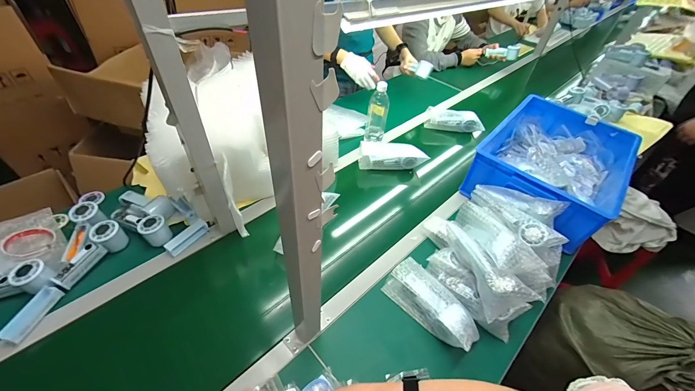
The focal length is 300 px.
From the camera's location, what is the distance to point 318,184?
31.3cm

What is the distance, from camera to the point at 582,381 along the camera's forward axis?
255mm

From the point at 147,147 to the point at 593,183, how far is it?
46.64 inches

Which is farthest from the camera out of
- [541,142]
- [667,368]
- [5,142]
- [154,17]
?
[5,142]

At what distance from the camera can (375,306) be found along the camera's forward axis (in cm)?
68.5

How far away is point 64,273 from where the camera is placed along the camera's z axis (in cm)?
62.4

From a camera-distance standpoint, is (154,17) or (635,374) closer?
(154,17)

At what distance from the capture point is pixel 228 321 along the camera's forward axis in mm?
1050

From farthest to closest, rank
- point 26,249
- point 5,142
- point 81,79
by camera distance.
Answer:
point 5,142, point 81,79, point 26,249

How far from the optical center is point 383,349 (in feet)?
2.152

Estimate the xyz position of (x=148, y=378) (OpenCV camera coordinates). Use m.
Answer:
(-0.626, 0.576, 0.945)

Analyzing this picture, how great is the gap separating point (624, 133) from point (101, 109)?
77.42 inches

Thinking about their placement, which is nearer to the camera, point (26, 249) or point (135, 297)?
point (26, 249)

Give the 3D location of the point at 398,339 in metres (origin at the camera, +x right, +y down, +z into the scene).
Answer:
(0.111, 0.313, 0.653)

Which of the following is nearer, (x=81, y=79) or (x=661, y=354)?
(x=661, y=354)

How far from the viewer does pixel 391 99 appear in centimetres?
175.9

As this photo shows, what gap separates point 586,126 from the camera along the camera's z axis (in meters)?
0.973

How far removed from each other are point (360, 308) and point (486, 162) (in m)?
0.509

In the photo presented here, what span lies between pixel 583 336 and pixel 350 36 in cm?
129.9

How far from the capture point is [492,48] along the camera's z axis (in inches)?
60.10

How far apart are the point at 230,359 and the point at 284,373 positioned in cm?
65.2

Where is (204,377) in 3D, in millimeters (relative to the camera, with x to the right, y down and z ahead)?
(-494, 626, 1035)

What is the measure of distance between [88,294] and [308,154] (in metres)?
0.690
